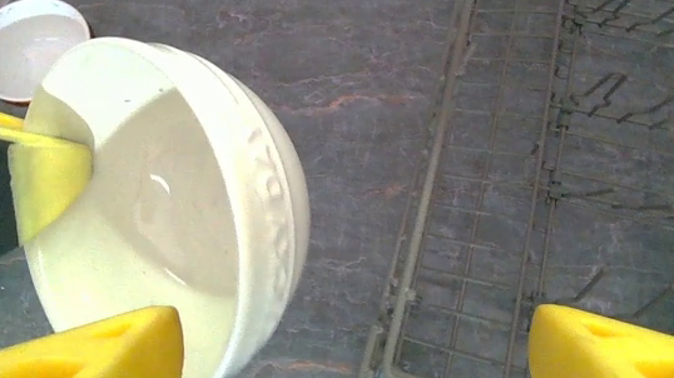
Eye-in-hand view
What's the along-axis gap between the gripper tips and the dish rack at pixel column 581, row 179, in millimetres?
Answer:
341 mm
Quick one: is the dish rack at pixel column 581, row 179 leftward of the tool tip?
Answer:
No
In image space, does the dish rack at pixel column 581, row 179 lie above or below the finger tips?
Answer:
Above
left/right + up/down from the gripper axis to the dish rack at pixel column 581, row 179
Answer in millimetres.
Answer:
219 mm to the right and 164 mm down
